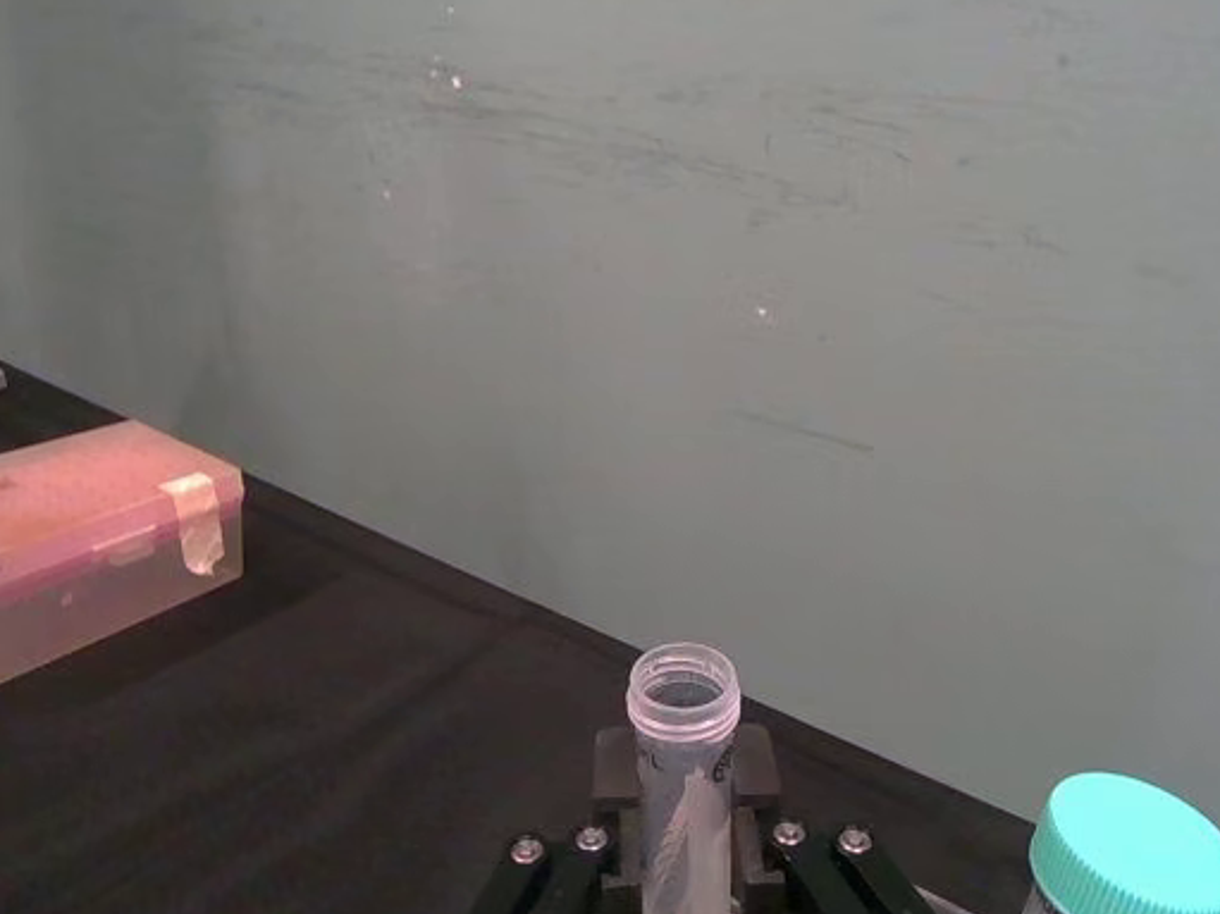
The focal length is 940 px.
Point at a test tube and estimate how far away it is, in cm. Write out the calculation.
Position in the image: (684, 688)
Opposite edges: (643, 795), (731, 795)
Size in the image = 731 - 643 = 88 px
Actual size: about 1.4 cm
Distance = focal length * actual size / size in the image = 940 * 1.4 / 88 = 15.0 cm
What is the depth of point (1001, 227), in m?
0.622
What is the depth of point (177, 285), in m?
1.075
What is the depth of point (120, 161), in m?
1.060
